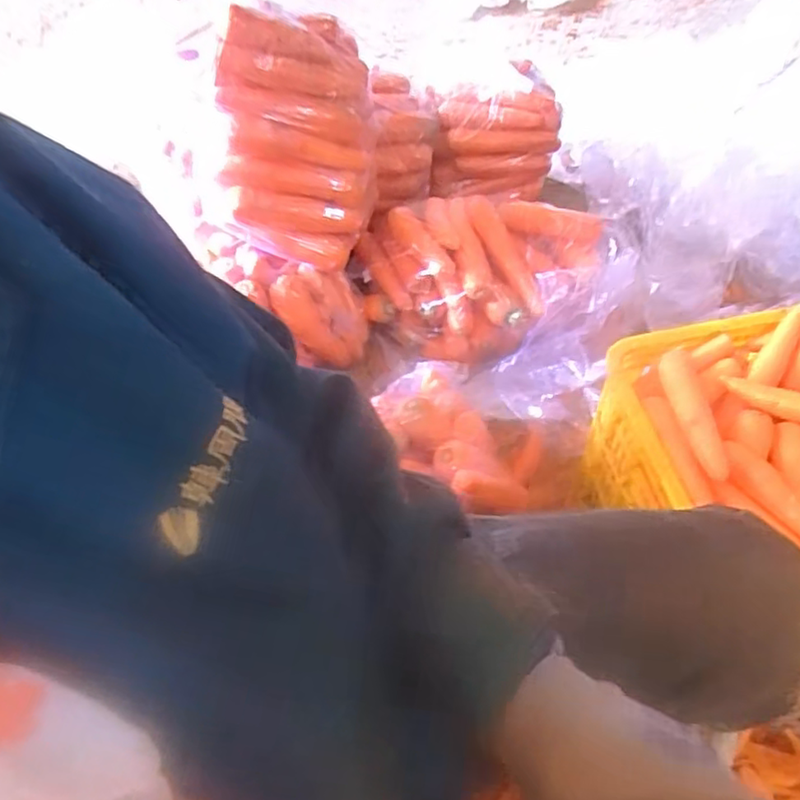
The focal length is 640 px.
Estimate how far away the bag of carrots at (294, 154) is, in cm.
93.3
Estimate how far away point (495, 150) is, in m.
1.137
